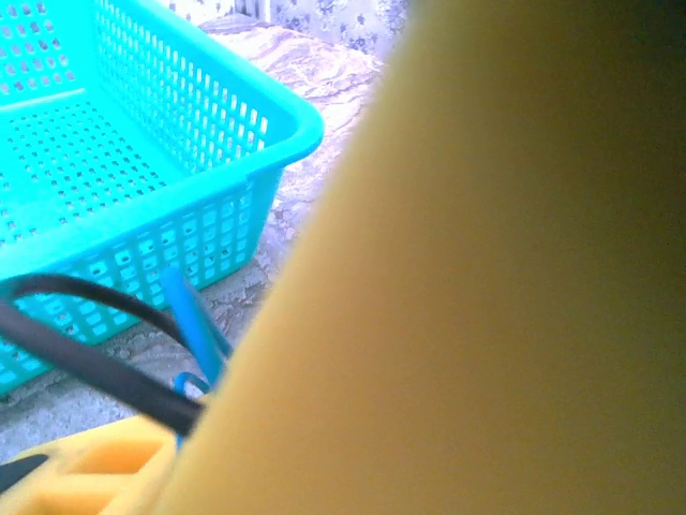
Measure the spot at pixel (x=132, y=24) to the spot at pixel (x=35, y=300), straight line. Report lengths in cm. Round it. 25 centimeters
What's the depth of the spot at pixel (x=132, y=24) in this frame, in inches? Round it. 12 inches
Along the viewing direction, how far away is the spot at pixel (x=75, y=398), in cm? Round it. 21 centimeters
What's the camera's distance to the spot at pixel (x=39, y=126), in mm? 358 millimeters
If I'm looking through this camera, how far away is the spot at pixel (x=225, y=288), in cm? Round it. 27 centimeters
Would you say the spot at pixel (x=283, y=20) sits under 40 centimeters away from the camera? Nope
